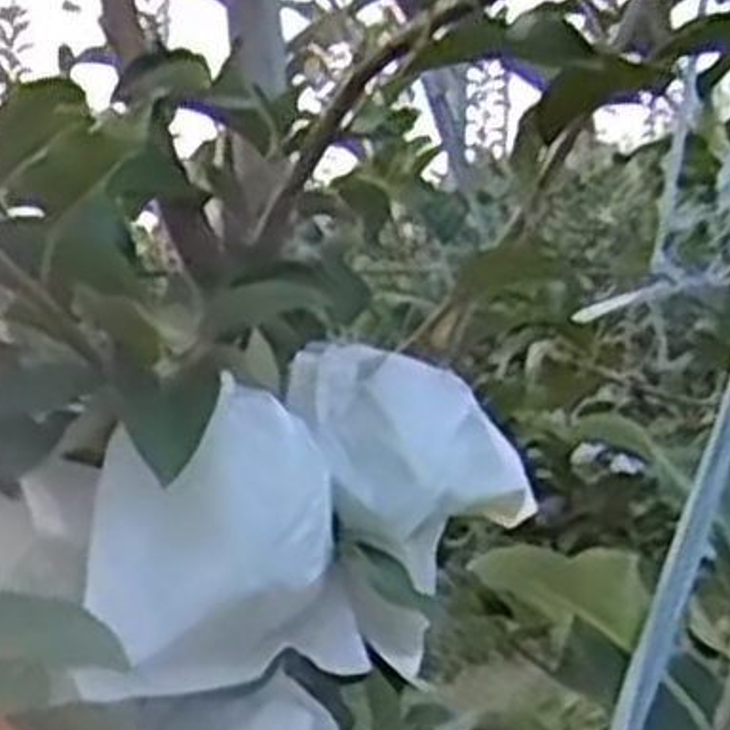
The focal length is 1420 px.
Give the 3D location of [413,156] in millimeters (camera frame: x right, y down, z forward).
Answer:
(21, -93, 667)

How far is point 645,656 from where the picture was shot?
41.1cm

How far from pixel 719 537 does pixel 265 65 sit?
0.28 metres

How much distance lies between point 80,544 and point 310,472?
0.09 metres

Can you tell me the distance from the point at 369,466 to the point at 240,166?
13.8 centimetres

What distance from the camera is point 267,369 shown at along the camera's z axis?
1.813 feet

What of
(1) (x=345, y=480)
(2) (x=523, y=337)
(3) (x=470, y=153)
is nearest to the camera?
(1) (x=345, y=480)

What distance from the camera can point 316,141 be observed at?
1.842 feet

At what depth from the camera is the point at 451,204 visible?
0.67m

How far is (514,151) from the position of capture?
0.64 meters

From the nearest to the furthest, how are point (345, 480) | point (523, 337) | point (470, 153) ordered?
point (345, 480), point (470, 153), point (523, 337)

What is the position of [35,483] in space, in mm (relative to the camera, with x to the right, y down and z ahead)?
(-116, 41, 490)

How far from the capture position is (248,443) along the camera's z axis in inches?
19.45

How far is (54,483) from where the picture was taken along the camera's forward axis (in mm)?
498

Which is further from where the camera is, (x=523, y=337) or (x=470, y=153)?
(x=523, y=337)

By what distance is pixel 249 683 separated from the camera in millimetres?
518

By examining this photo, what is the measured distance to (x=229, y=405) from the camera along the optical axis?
0.49 m

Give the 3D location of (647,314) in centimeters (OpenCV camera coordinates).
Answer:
(18.0, -3.0, 94.9)

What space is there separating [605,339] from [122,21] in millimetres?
487

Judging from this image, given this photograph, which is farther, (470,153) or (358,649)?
(470,153)

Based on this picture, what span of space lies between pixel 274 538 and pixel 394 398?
3.73 inches

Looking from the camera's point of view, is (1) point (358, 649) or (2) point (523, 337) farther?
(2) point (523, 337)

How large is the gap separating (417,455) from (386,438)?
0.01 metres
